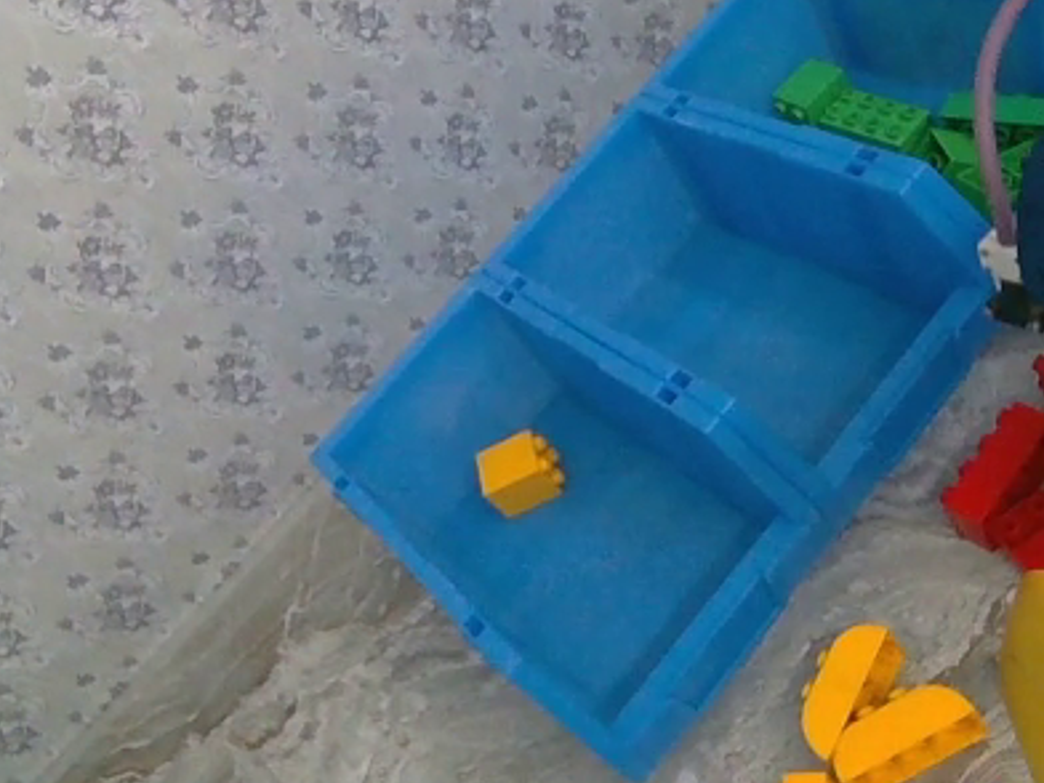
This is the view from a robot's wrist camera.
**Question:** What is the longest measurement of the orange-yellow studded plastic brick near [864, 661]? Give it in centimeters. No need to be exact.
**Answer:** About 6 cm

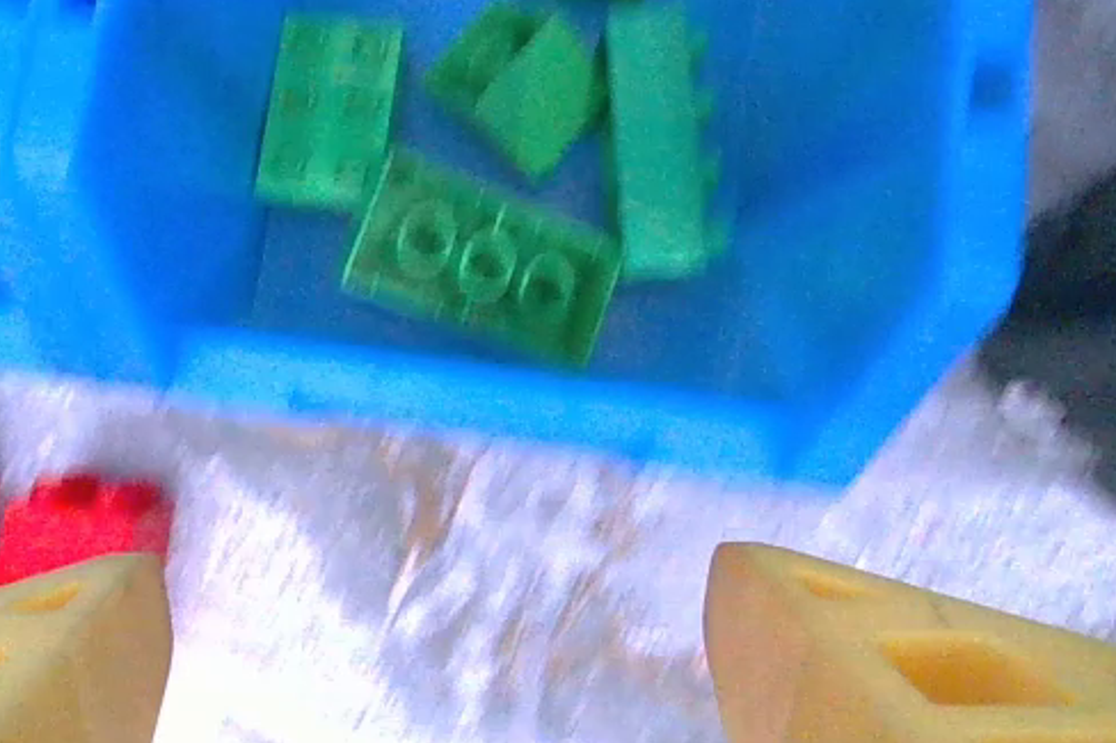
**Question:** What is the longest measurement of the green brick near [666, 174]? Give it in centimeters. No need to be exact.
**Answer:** About 6 cm

